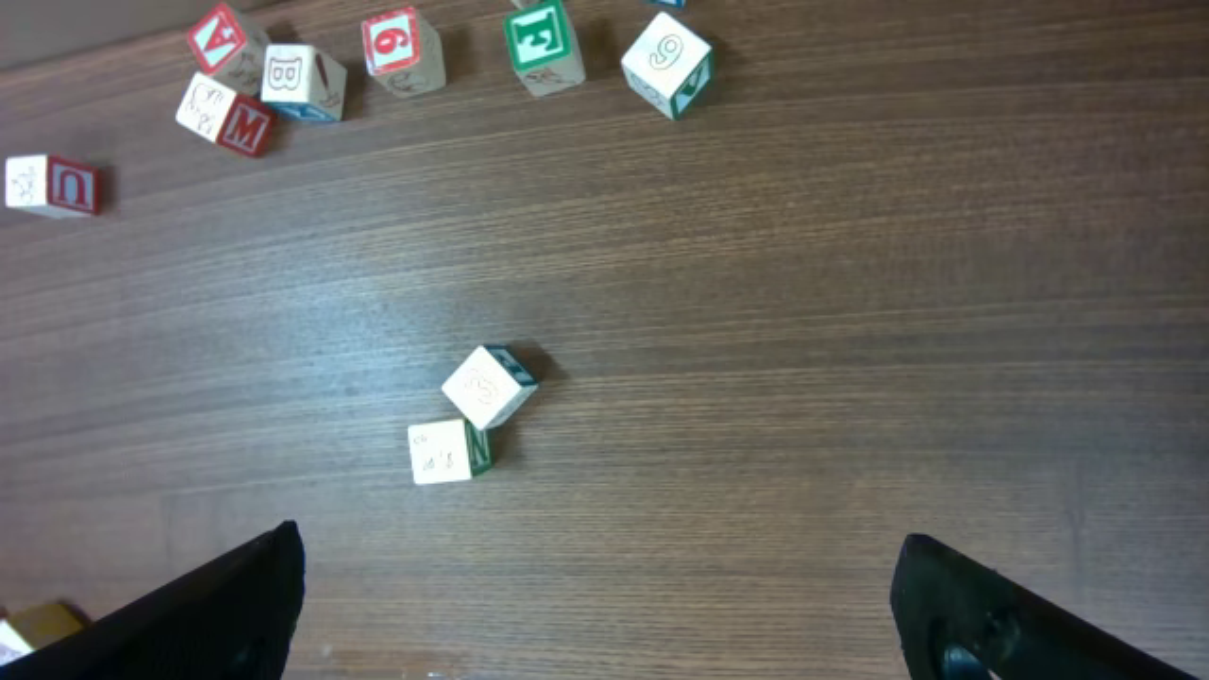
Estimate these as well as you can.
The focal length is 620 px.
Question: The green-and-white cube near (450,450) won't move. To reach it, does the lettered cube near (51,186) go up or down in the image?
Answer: down

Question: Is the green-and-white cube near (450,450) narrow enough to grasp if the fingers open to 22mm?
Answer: no

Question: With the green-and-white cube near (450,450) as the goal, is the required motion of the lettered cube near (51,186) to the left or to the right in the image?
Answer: right

